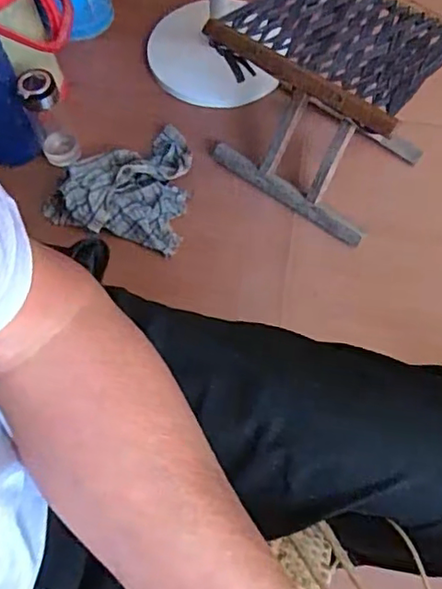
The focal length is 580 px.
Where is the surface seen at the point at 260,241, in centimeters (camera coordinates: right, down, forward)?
(7.1, -9.7, 102.4)

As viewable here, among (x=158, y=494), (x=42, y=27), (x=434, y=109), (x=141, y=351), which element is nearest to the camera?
(x=158, y=494)

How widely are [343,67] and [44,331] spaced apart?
0.610 metres

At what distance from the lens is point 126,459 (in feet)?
1.053

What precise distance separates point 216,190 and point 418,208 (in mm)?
365

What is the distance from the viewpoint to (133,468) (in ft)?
1.049

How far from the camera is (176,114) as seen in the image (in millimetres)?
1111

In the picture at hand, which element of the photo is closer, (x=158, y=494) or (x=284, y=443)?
(x=158, y=494)

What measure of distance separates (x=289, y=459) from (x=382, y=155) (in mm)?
783

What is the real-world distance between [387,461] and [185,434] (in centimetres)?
14.1

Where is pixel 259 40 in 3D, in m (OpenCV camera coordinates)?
(0.054, -0.363, 0.776)

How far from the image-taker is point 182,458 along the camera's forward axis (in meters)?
0.331

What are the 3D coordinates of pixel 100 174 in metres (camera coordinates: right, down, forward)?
(-0.207, -0.209, 0.983)

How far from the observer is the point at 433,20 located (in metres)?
0.785

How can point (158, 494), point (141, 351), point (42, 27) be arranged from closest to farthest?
point (158, 494) < point (141, 351) < point (42, 27)

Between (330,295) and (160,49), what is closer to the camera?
(330,295)

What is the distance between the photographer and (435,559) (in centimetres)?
41.3

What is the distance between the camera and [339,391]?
42.2 centimetres

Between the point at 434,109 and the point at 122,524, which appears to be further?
the point at 434,109

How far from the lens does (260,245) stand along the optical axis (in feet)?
3.364

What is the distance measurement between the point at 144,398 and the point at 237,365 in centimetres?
11.6

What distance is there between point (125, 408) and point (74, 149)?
809 millimetres

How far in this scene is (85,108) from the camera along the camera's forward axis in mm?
1136
